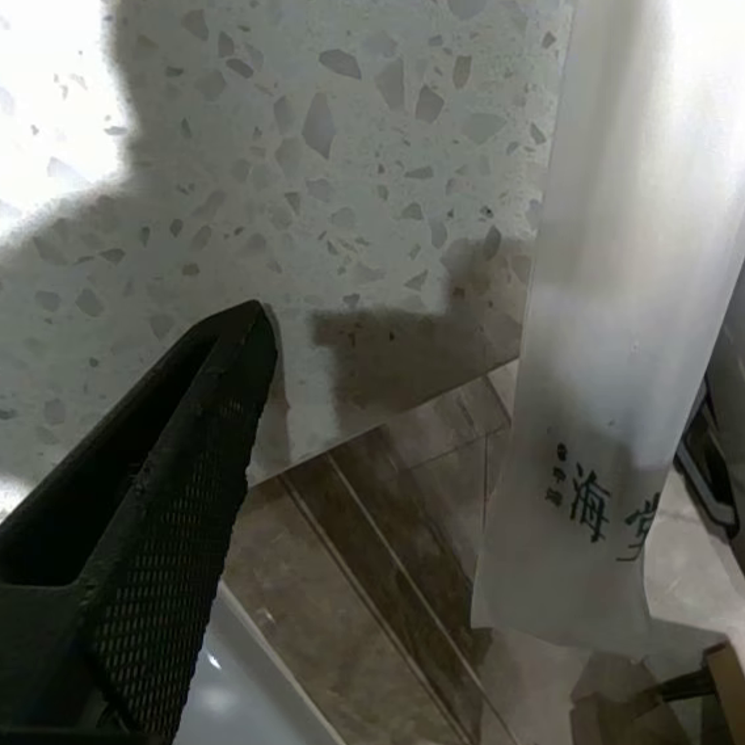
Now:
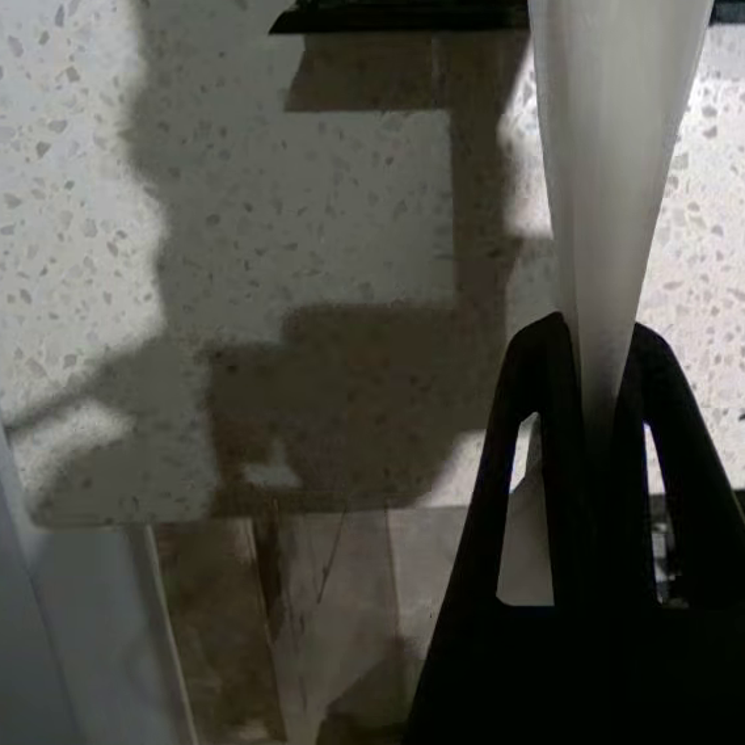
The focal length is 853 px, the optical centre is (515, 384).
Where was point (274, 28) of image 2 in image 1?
out of view
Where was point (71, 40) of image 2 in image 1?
out of view
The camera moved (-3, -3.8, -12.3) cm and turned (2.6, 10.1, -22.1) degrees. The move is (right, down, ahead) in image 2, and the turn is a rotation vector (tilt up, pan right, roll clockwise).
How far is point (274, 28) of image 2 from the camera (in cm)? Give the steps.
Same point in image 1: out of view, so can't triangulate
Depth ≈ 20.5 cm
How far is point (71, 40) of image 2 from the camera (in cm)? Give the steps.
Same point in image 1: out of view, so can't triangulate
Depth ≈ 20.4 cm
